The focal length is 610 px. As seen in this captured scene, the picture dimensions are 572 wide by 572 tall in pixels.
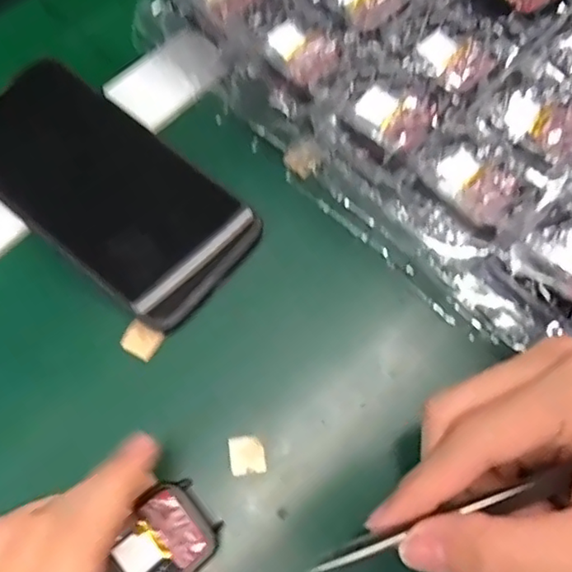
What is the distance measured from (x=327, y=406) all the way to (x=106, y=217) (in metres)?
0.141

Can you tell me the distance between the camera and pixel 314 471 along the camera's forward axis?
271 millimetres

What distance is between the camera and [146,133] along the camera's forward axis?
31.2cm

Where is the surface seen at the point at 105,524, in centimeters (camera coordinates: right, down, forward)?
(-6.0, 8.0, 20.7)

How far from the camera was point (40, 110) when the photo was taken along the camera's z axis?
0.310 m

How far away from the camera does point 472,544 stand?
0.649 feet

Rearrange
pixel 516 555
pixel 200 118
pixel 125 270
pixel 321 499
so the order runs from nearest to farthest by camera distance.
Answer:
pixel 516 555 < pixel 321 499 < pixel 125 270 < pixel 200 118

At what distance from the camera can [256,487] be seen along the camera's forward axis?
0.886ft

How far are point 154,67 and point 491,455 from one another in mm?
259

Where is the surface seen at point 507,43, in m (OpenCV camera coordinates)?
(0.107, -0.117, 0.291)

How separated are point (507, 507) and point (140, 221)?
205 millimetres

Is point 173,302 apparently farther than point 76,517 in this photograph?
Yes

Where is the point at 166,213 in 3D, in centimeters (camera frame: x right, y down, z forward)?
(-5.9, -3.6, 30.5)

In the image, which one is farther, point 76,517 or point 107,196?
point 107,196

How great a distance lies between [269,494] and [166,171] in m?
0.162

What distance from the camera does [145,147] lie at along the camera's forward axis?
309 millimetres

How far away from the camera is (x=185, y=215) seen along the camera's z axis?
1.000ft

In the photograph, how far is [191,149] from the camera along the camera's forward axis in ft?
1.076

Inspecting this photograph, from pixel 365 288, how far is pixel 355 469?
0.085m

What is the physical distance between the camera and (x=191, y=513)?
10.14 inches

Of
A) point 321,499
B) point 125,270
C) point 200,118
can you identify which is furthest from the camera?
point 200,118

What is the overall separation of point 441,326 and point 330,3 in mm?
170

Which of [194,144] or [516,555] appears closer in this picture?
[516,555]
